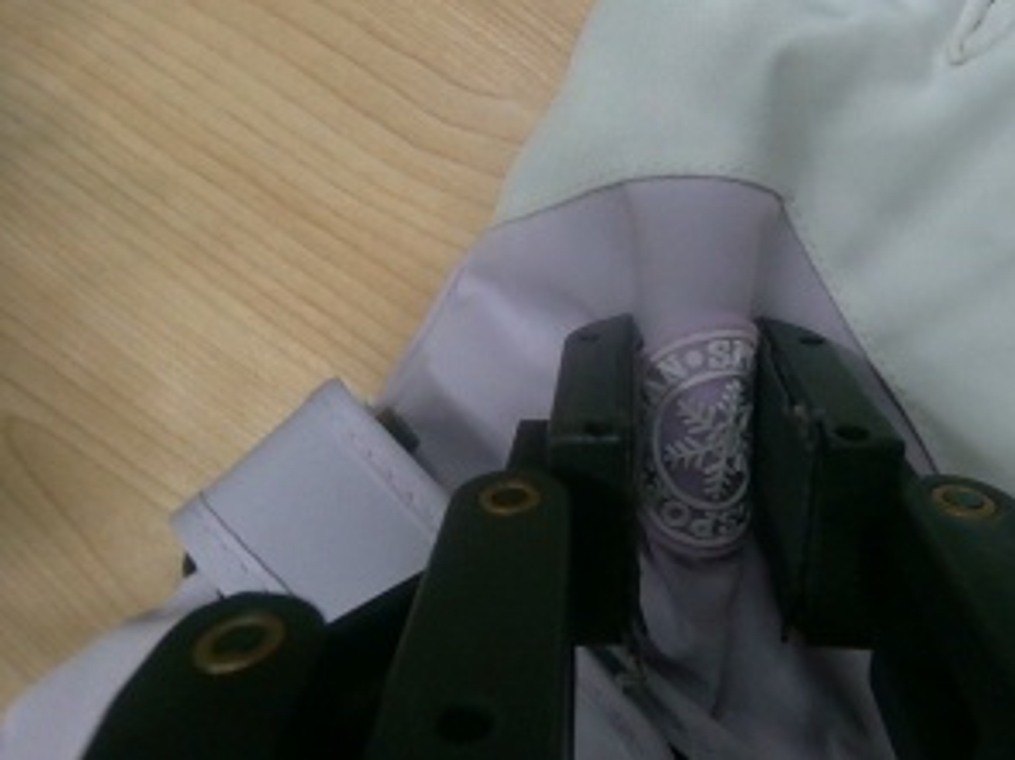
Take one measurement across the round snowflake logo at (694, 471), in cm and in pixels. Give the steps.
Actual size: about 3.1 cm
Edge pixels: (692, 558), (699, 335)
Size in pixels = sqrt((699 - 692)^2 + (558 - 335)^2) = 223 px
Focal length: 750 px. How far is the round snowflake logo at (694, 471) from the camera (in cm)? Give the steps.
Depth = focal length * actual size / size in pixels = 750 * 3.1 / 223 = 10.4 cm
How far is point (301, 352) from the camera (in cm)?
17.2
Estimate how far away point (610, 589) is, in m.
0.081
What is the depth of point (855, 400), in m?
0.085
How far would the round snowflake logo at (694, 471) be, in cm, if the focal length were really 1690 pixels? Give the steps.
Depth = focal length * actual size / size in pixels = 1690 * 3.1 / 223 = 23.5 cm
